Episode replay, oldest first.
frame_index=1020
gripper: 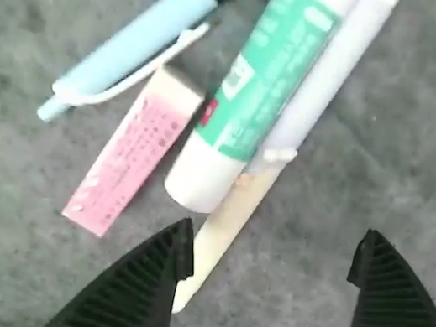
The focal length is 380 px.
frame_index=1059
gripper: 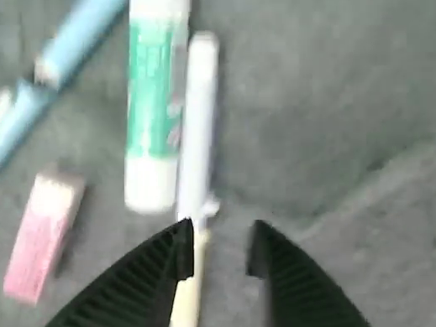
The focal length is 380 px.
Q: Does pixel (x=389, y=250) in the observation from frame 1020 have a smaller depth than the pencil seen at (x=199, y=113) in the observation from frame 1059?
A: yep
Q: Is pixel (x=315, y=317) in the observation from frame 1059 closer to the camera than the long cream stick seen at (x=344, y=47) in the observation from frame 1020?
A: yep
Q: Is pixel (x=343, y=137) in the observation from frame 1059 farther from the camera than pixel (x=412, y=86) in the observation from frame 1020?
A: yep
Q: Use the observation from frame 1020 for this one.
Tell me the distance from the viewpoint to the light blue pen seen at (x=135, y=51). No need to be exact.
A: 5 inches
